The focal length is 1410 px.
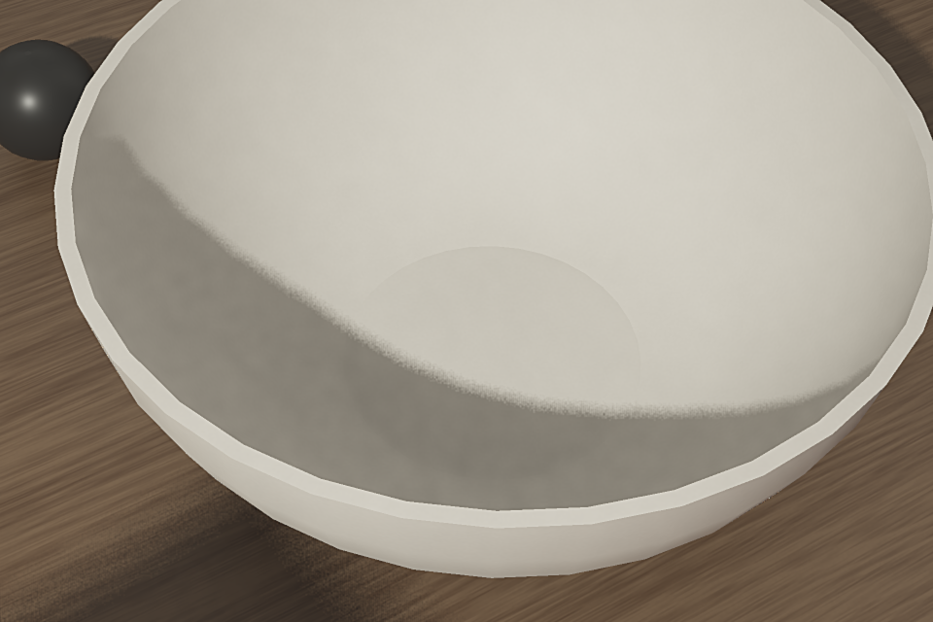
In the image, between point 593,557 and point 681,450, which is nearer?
point 593,557

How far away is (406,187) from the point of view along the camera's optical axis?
0.333m

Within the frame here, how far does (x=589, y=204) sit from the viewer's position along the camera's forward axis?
0.332 m

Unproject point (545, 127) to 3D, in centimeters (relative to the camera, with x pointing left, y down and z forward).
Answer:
(-1.9, -4.3, 33.5)

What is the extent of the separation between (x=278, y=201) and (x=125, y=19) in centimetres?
10.3

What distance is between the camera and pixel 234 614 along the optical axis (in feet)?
0.892

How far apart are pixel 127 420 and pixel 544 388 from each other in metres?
0.089

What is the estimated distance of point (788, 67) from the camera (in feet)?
0.992

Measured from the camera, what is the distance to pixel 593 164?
1.092ft

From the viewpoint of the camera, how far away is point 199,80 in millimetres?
301

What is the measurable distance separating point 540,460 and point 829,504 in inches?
2.36

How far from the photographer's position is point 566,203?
13.15 inches

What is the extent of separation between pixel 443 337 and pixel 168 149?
0.235ft

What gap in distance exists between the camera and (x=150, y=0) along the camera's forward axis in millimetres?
394

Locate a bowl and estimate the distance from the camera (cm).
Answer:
[500, 260], 32.7 cm

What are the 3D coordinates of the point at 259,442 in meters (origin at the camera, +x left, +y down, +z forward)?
(0.041, 0.026, 0.277)

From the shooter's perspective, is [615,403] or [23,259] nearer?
[615,403]
